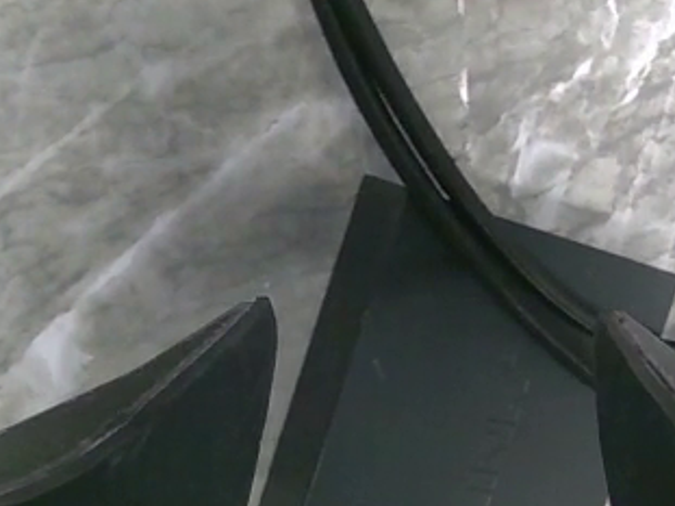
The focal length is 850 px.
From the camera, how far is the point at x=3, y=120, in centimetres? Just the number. 19.1
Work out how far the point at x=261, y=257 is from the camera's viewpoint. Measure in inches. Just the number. 8.7
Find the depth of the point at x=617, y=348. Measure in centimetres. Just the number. 12.1
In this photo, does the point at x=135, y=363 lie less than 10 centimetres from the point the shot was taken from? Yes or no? no
